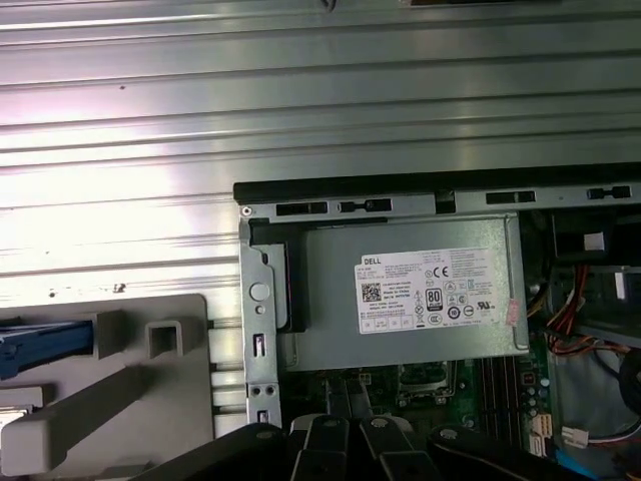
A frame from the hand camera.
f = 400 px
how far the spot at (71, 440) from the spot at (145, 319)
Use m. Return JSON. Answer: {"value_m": 0.130}
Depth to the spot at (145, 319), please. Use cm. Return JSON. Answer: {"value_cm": 36.5}
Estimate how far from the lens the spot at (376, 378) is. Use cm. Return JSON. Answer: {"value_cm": 35.0}
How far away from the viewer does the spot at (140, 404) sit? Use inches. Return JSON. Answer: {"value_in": 14.2}
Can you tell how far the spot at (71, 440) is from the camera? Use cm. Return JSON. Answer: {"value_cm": 24.7}
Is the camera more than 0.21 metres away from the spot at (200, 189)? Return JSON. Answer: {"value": true}
